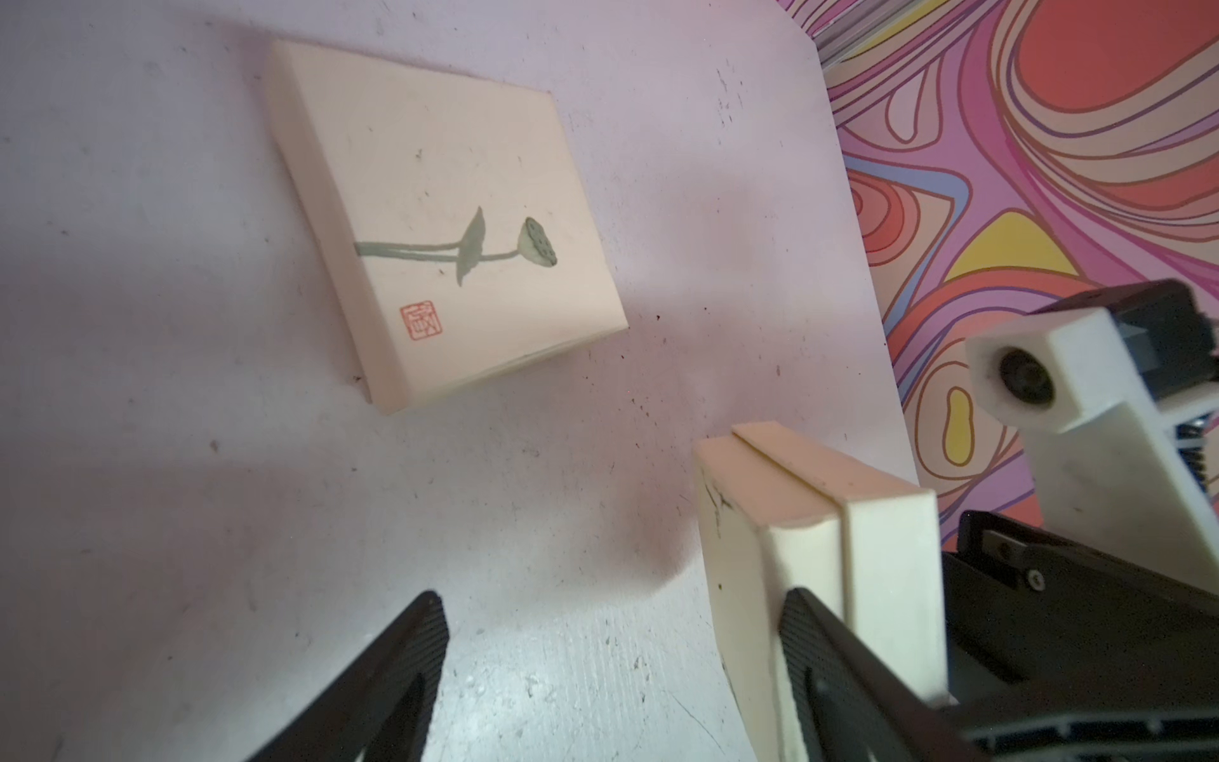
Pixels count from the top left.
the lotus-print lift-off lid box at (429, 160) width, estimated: 0.09 metres
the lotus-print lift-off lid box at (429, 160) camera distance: 0.12 metres
